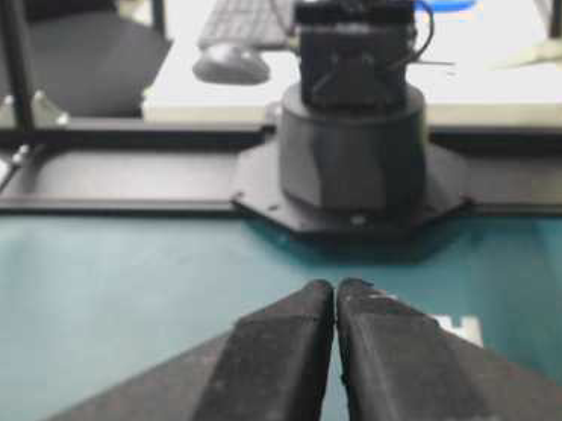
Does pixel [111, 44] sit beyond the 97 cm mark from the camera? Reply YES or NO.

YES

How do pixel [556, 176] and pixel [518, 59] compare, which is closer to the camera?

pixel [556, 176]

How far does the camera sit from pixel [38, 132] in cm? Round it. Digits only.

85

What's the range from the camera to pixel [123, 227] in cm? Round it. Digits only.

70

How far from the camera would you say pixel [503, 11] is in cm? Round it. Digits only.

127

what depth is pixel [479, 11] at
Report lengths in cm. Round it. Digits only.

128

